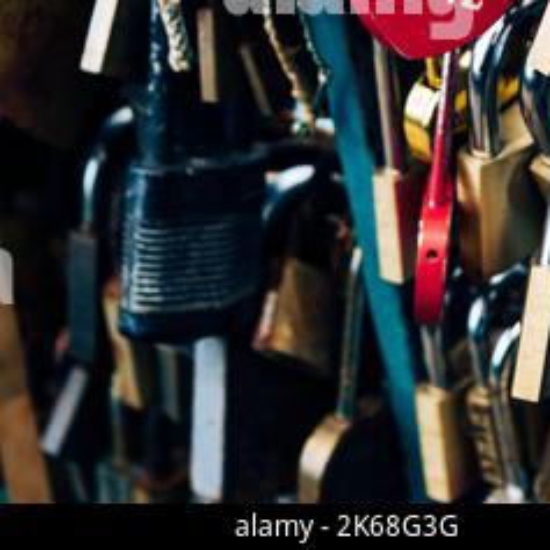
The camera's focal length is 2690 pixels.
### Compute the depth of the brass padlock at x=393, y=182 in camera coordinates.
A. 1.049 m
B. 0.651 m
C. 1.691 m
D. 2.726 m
B. 0.651 m

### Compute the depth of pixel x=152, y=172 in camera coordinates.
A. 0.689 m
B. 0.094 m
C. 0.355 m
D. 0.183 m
A. 0.689 m

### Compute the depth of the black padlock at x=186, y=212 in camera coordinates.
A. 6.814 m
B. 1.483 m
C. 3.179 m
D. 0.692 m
D. 0.692 m

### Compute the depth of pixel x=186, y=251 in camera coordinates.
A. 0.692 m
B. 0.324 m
A. 0.692 m

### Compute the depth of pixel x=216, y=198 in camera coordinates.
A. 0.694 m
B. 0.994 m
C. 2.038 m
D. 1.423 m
A. 0.694 m

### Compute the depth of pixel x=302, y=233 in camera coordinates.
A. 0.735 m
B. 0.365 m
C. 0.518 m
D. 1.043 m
A. 0.735 m

